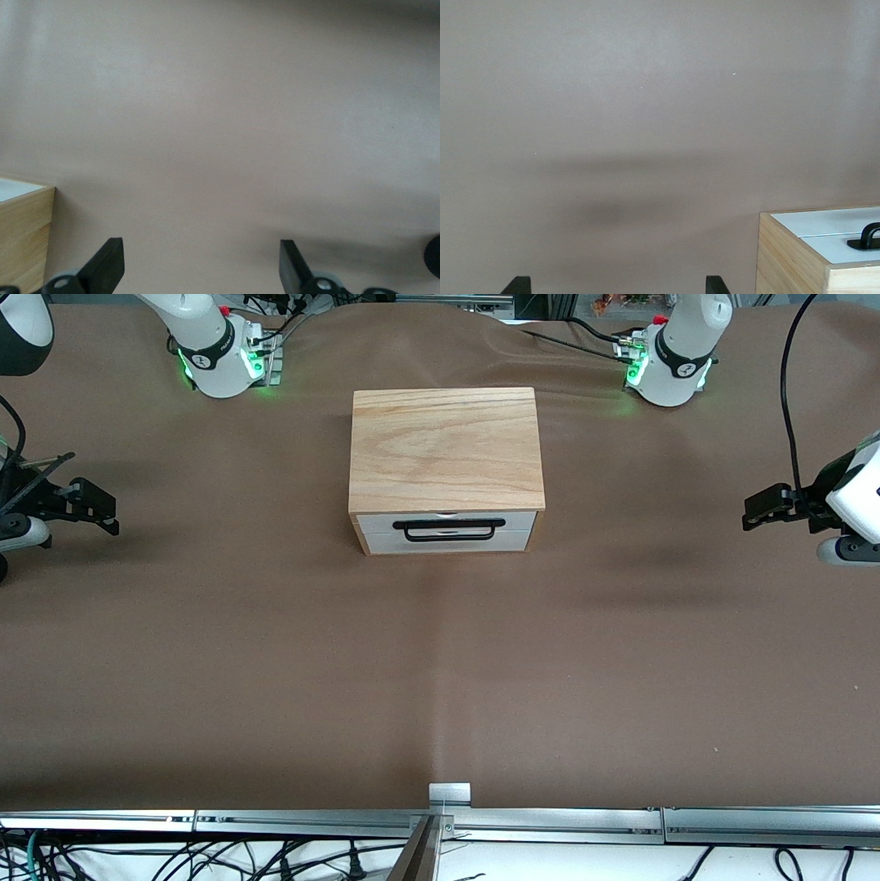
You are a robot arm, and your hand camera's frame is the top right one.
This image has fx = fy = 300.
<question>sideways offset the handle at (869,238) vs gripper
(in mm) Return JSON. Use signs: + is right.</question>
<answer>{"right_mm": 347}</answer>
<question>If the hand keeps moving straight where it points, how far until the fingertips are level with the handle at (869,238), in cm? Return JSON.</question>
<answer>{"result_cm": 26.0}</answer>
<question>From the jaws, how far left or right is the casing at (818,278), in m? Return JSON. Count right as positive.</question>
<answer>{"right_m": 0.260}</answer>
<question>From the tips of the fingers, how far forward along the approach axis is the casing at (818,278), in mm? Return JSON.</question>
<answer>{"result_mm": 233}</answer>
